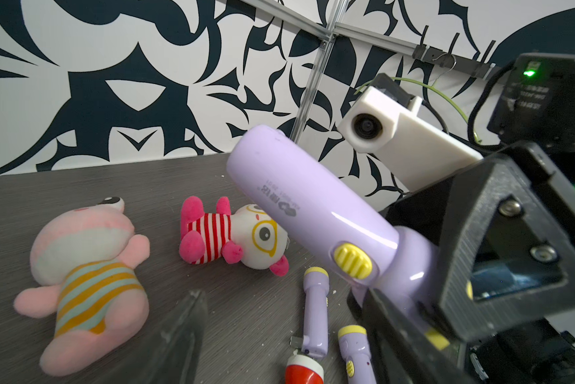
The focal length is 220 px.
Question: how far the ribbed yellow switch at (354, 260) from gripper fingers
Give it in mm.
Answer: 35 mm.

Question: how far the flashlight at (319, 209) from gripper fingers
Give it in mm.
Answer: 41 mm.

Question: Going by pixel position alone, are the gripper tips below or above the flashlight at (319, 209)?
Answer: Below.

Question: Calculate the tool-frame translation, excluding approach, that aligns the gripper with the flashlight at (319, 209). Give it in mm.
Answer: Right 17 mm, up 30 mm.

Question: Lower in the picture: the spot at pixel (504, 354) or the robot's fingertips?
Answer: The spot at pixel (504, 354).

